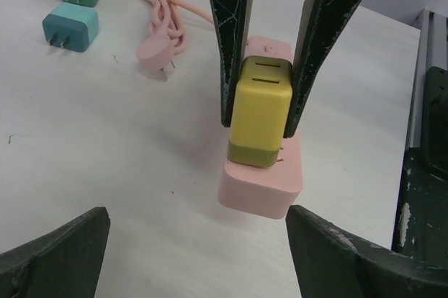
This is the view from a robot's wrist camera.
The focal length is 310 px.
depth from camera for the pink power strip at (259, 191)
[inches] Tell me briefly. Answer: Maybe 6.6in.
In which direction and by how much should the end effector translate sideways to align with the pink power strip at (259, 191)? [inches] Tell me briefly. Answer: Approximately 1.3in right.
